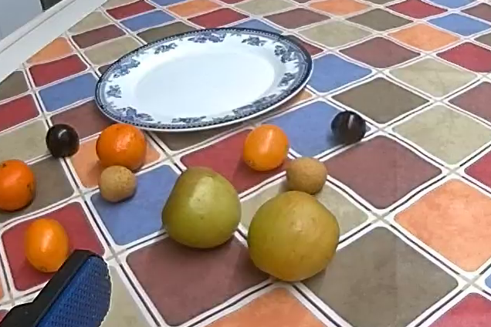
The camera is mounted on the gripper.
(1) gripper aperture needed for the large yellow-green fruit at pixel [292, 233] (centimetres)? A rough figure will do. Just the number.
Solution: 5
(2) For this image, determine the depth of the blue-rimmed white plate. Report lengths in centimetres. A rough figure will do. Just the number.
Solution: 47
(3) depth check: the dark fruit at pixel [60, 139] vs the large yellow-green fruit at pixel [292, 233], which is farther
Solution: dark fruit
